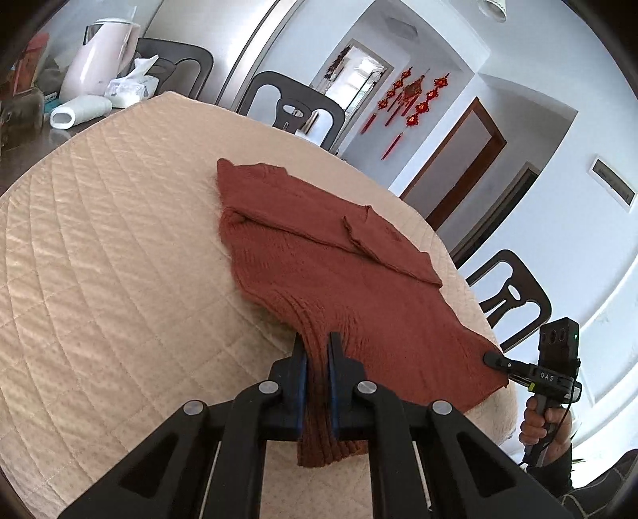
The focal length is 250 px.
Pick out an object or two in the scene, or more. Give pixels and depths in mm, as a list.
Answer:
- quilted table (120,260): 144 mm
- rust sweater (339,272): 290 mm

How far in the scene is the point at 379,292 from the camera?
306 mm

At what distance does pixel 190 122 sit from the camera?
0.391 meters

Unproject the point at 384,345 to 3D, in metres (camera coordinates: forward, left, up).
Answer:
(0.233, -0.070, -0.072)

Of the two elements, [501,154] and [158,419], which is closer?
[158,419]

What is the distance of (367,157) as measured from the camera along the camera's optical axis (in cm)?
300.6

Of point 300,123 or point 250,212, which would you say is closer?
point 250,212

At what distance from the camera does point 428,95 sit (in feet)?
6.941

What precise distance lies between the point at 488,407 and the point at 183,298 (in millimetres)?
432

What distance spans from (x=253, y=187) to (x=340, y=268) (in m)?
0.162

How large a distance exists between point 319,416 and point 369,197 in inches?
23.68

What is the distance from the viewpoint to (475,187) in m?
2.630

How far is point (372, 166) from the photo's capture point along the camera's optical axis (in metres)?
2.885

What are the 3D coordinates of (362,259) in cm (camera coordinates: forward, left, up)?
(34.4, -6.7, 2.0)

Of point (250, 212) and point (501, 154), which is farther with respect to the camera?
point (501, 154)

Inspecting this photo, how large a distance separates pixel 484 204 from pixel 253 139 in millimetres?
3176

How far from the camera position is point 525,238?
1.099m

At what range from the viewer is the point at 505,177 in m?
2.262
